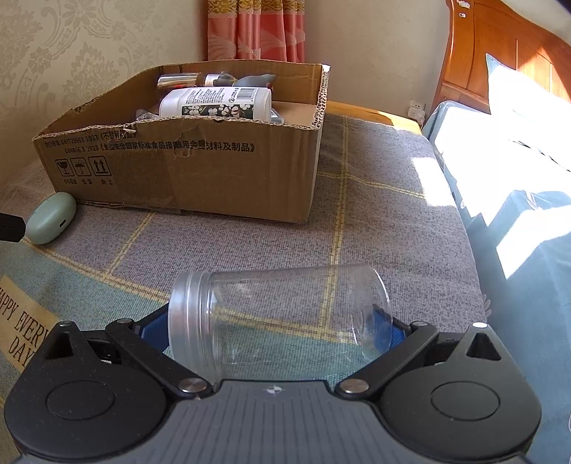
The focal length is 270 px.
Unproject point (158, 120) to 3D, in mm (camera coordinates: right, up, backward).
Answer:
(-76, 69, -144)

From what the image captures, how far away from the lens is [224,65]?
327mm

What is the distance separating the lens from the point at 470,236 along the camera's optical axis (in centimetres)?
64.5

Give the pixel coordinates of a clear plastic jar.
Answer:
(279, 318)

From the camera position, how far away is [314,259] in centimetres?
18.1

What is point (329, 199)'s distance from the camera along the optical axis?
226 millimetres

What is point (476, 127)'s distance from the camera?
75.8 cm

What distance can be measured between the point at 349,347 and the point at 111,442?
0.337 ft

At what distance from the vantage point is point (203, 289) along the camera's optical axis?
4.14 inches

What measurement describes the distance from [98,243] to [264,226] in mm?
133

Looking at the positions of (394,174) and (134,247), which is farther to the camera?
(394,174)

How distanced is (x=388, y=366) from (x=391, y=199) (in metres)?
0.195

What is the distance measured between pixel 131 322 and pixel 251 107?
0.155 m

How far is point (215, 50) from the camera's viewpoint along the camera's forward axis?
0.709 meters

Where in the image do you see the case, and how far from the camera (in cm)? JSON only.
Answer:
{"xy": [50, 218], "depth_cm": 16.8}

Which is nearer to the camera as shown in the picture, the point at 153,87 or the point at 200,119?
the point at 200,119

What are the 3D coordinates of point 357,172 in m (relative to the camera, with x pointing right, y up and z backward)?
(0.071, 0.058, -0.258)

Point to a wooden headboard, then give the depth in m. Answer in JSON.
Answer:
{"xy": [461, 52], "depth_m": 0.805}

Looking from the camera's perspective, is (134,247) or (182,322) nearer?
(182,322)

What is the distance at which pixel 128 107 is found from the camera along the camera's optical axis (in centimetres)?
28.8
